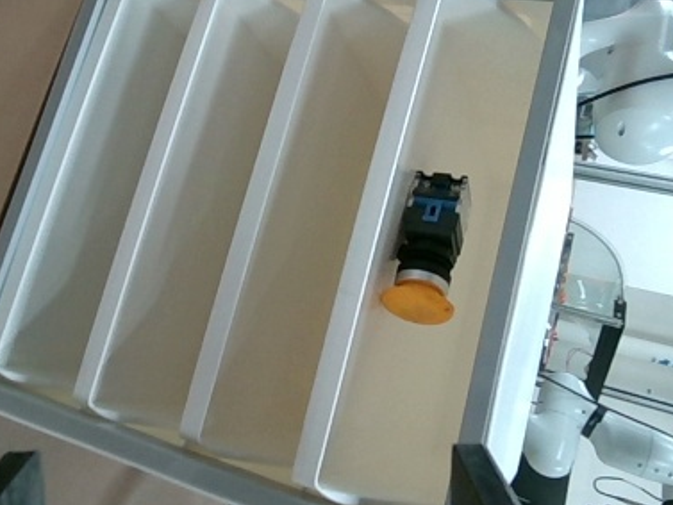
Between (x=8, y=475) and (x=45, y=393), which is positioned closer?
(x=8, y=475)

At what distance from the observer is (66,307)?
42.5cm

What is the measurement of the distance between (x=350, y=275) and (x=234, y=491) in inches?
4.38

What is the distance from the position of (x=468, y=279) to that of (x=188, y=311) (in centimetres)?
16.2

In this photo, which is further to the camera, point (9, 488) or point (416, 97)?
point (416, 97)

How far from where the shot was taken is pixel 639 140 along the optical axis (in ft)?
3.708

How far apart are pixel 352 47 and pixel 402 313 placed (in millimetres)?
154

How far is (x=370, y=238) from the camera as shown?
1.036ft

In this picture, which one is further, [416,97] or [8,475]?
[416,97]

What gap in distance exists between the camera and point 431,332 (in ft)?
1.210

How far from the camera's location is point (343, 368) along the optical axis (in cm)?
30.9

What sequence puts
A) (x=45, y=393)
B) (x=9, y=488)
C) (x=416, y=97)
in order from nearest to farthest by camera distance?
(x=9, y=488)
(x=416, y=97)
(x=45, y=393)

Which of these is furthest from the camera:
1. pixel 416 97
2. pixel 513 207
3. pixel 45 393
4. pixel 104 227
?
pixel 104 227

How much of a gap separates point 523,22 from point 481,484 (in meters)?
0.285

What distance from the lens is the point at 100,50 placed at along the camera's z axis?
0.404m

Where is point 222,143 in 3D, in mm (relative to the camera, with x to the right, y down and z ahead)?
(-71, -68, 423)

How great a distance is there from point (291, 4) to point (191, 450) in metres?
0.256

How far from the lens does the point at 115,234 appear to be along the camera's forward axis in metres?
0.452

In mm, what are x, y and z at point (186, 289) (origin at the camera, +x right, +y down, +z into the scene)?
(-89, 22, 408)

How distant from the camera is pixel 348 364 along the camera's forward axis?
12.54 inches

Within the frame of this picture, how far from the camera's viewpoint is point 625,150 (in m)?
1.160

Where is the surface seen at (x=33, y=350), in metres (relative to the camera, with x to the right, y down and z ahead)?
(-0.179, 0.058, 0.402)

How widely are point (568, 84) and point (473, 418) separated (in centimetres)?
16.3
